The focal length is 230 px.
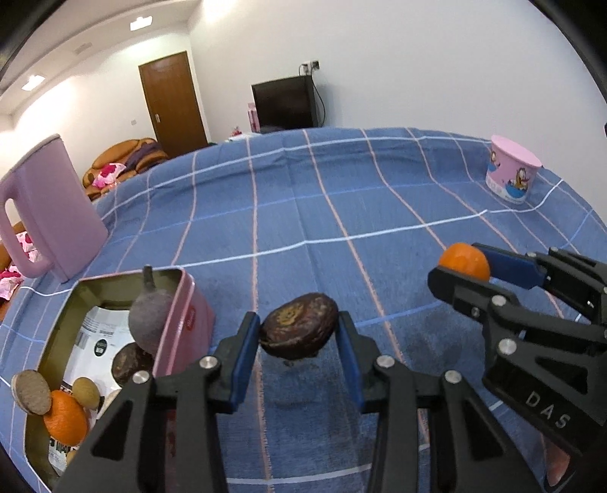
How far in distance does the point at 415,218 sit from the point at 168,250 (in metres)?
0.281

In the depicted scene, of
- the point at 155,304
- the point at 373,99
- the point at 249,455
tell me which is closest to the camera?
the point at 249,455

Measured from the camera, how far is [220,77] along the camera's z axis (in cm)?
223.5

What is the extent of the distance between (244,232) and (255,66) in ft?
7.648

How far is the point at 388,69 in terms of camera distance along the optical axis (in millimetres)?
827

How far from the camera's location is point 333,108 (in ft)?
4.275

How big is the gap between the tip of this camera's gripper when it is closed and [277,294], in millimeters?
48

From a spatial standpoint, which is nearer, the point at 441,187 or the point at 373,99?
the point at 441,187

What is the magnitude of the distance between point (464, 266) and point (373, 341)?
6.6 centimetres

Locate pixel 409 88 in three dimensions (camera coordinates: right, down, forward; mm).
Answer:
(554, -841, 814)

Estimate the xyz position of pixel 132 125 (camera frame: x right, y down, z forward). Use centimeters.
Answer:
(-270.2, -220.0, 260.8)

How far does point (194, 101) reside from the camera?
309.1cm

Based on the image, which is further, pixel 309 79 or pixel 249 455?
pixel 309 79

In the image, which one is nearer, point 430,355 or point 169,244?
point 430,355

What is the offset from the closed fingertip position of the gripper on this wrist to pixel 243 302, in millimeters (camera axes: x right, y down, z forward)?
(-41, -1, 44)

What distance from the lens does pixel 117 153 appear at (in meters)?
2.435

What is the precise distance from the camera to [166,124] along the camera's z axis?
302.2 centimetres

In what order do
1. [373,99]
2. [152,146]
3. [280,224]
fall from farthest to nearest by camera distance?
[152,146] > [373,99] > [280,224]

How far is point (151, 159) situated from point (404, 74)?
298.5cm

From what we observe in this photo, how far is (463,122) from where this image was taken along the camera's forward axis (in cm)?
69.2

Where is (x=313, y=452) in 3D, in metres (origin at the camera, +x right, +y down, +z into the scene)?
(0.009, 0.102, 0.091)

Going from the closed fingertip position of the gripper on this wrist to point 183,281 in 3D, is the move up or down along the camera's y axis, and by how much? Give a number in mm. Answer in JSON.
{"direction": "up", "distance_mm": 21}

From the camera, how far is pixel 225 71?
206.0cm

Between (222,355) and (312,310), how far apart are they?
4.6 cm

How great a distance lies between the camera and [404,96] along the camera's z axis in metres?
0.864

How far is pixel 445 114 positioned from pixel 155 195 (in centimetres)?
115.1

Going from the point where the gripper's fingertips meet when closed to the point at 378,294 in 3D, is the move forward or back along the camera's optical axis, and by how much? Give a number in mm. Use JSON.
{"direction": "forward", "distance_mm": 34}
